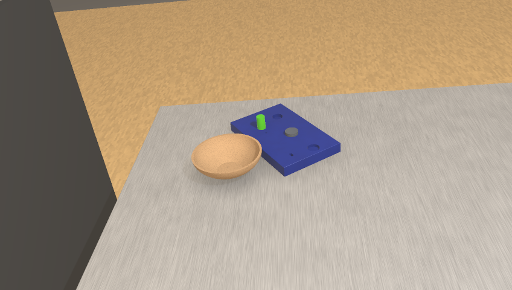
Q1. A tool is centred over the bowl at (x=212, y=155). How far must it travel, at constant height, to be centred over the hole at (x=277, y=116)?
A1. 187 mm

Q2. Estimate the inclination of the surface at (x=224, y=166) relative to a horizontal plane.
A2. 1°

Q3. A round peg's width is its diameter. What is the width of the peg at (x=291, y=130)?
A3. 27 mm

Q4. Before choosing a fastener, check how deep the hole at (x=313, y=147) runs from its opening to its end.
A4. 6 mm

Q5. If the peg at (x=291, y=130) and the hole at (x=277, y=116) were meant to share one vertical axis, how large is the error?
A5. 81 mm

